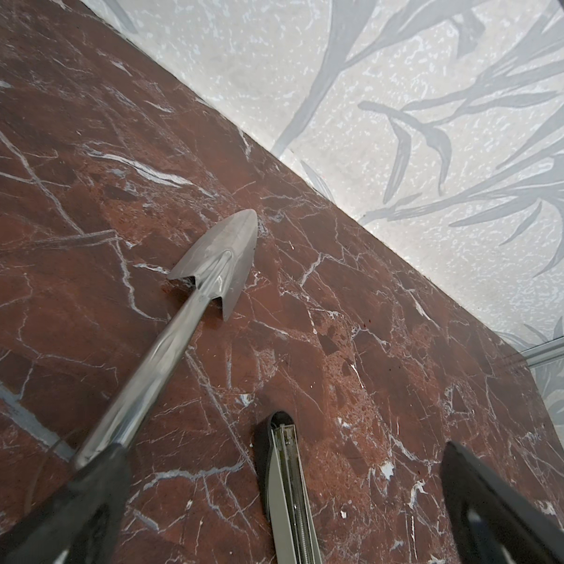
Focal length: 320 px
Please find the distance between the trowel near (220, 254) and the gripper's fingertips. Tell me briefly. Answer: approx 0.216 meters
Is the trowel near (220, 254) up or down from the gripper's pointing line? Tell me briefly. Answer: You'd move down.
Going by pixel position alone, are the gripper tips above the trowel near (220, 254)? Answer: No.
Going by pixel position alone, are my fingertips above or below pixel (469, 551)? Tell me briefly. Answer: In the picture, the fingertips are above pixel (469, 551).
